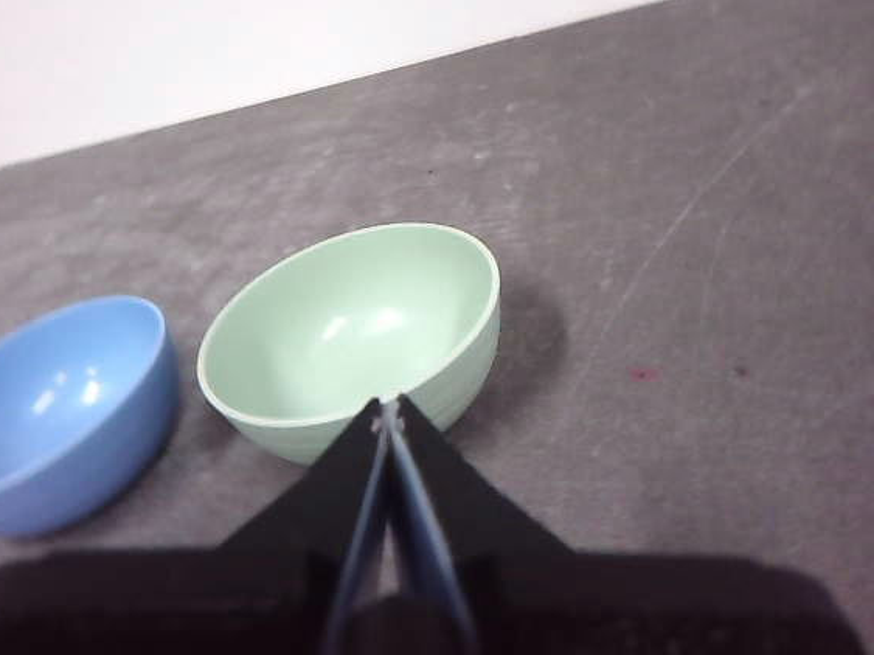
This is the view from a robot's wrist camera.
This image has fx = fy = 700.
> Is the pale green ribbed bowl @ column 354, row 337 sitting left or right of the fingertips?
Left.
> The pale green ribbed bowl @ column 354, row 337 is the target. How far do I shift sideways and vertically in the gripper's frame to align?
Left by 0.017 m, down by 0.085 m.
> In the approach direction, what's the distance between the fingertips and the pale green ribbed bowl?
0.208 m.
